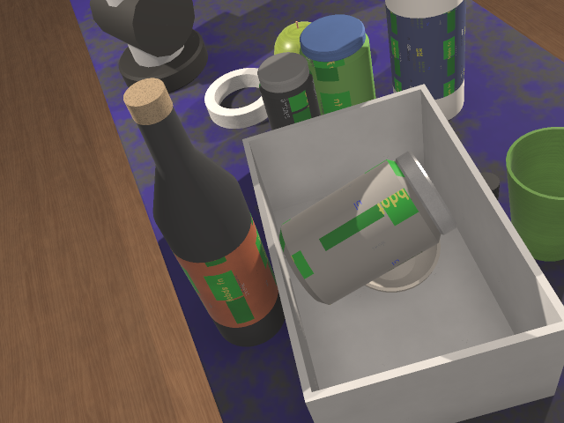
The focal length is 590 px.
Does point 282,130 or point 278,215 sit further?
point 278,215

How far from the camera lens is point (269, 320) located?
588 mm

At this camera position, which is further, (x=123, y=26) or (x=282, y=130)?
(x=123, y=26)

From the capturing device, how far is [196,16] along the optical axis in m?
1.056

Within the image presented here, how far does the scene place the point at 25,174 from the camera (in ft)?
7.730

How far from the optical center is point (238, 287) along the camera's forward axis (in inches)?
20.85

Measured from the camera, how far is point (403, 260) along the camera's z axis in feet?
1.587

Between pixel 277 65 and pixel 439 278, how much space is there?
11.32 inches

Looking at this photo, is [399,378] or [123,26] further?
[123,26]

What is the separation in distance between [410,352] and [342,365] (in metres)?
0.065

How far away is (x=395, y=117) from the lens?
25.36 inches

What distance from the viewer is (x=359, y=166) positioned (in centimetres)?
68.8

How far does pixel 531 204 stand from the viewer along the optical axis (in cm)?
53.4

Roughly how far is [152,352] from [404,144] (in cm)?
123.9

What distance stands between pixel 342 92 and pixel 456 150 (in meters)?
0.223

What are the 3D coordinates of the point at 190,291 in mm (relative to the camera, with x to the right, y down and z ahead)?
(-103, 90, 667)

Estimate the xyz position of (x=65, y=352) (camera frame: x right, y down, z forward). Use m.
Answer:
(-0.646, 0.420, 1.763)
